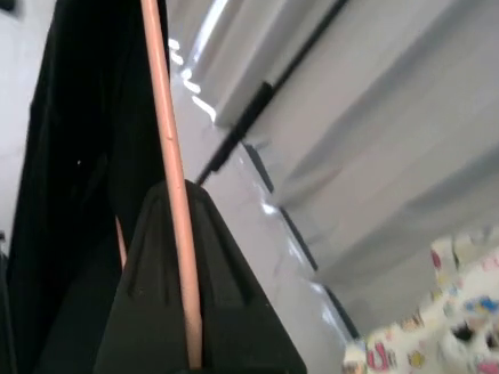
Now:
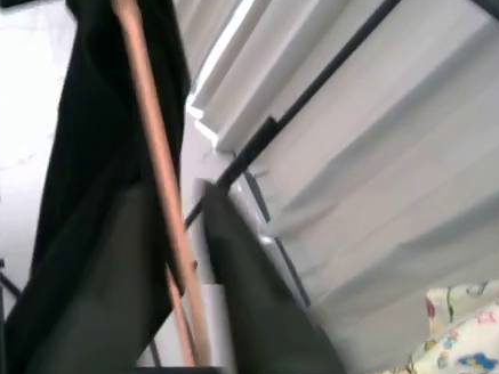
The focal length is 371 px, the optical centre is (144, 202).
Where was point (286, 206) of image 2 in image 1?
[289, 175]
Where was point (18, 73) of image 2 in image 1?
[11, 61]
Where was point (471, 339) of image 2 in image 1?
[476, 284]
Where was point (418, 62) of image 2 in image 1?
[416, 14]
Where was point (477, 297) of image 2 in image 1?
[482, 243]
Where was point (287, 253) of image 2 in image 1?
[292, 221]
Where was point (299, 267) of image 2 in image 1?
[306, 234]
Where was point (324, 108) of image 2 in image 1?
[322, 72]
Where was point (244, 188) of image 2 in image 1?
[246, 160]
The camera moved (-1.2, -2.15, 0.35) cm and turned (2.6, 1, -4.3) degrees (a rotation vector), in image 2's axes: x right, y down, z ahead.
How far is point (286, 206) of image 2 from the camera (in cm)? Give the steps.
In image 1: (289, 175)
Lens distortion: small
Corrected for the turn = (289, 175) rotated by (-2.6, -1, 4.3) degrees = (282, 203)
Parallax in x = 282 - 286 = -4 px, too small to triangulate
Depth ~ 162.3 cm
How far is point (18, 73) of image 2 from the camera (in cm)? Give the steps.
In image 1: (11, 61)
Lens distortion: small
Corrected for the turn = (11, 61) rotated by (-2.6, -1, 4.3) degrees = (16, 70)
Parallax in y = 70 - 73 = -3 px, too small to triangulate
Depth ~ 171.2 cm
